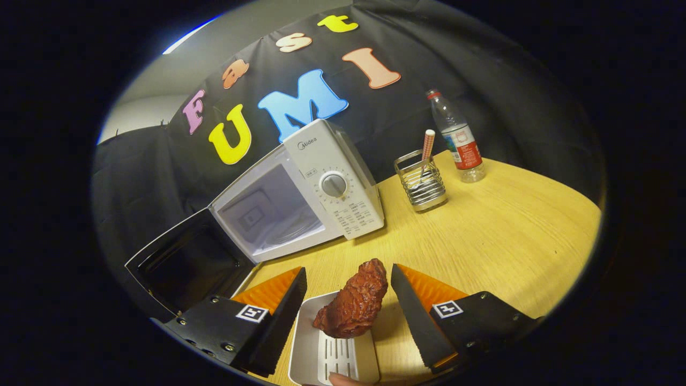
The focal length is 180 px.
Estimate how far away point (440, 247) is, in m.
0.20
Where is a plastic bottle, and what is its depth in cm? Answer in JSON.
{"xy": [451, 122], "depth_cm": 25.6}
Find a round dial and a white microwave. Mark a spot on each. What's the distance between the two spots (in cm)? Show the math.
Round dial: at (334, 185), depth ~ 27.5 cm
White microwave: at (315, 176), depth ~ 27.4 cm
Difference in the image plane ~ 3.6 cm
Depth difference = 27.5 - 27.4 = 0.1 cm
Straight-line distance = sqrt(difference in the image plane**2 + depth difference**2) = sqrt(3.6**2 + 0.1**2) = 3.6 cm
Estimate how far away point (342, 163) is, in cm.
26.4
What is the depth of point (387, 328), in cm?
12.5
